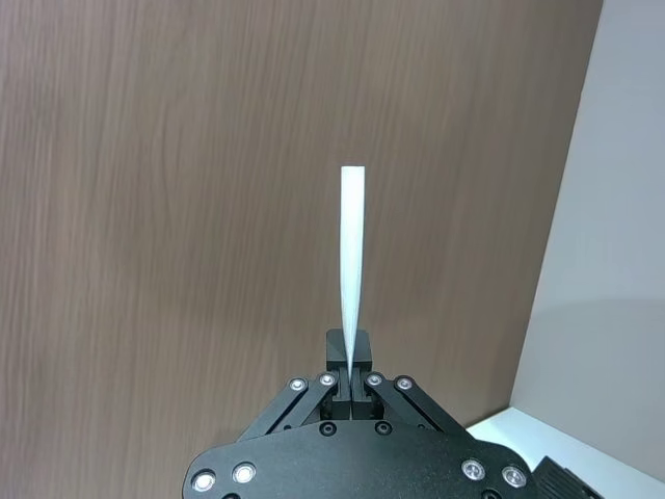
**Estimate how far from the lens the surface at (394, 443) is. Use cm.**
Looks like 9.4 cm.

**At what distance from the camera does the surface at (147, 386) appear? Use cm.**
About 28.8 cm from the camera.

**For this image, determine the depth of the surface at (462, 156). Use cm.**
It's about 48.4 cm away.

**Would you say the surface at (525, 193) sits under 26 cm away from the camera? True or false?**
False.

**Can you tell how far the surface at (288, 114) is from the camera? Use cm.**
Looks like 31.8 cm.

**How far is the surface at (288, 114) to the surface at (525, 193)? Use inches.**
17.1 in or so.

